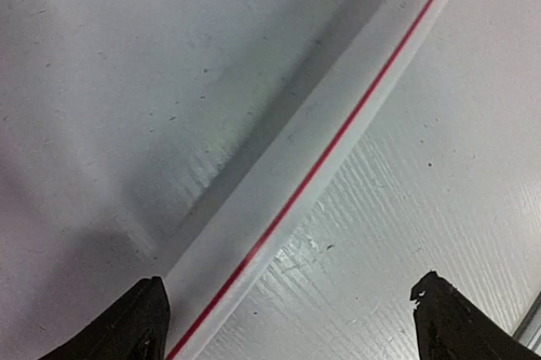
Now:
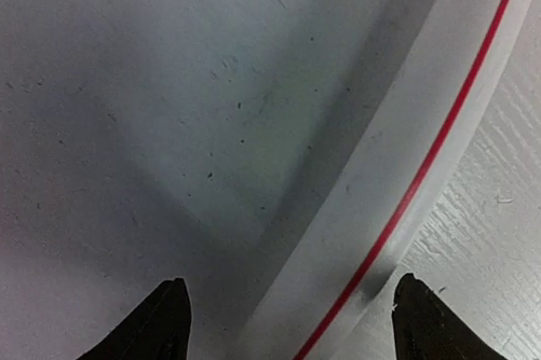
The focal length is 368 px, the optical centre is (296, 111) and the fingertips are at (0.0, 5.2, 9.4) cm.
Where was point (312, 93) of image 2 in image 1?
[258, 75]
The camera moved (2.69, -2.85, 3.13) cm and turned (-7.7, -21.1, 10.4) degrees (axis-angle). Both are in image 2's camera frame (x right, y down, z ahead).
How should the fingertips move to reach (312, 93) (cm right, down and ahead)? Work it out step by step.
Same point in image 1: (258, 75)
Lens distortion: small
With the camera's turn undone = (258, 75) rotated by (7.7, 21.1, -10.4) degrees = (385, 17)
Disparity in y = 17 − 93 = -76 px
Pixels from centre = 17 − 111 = -94 px
Depth = (focal length × move down − pixels from centre × move ahead) / disparity = (368 × (-2.85) − (-94) × 3.13) / (-76) = (-1048.8 − (-294.22)) / (-76) = -754.58 / (-76) = 9.9 cm
Right of the camera = (x − centre x) × depth / focal length = (312 − 296) × 9.9 / 368 = 0.4 cm
Down from the camera = (y − centre y) × depth / focal length = (93 − 111) × 9.9 / 368 = -0.5 cm
Offset = (right, down, depth) − fingertips = (0.4, -0.5, 9.9) − (0.0, 5.2, 9.4) = (0.4, -5.7, 0.5) cm
Would closing now pinch that exact spot? no
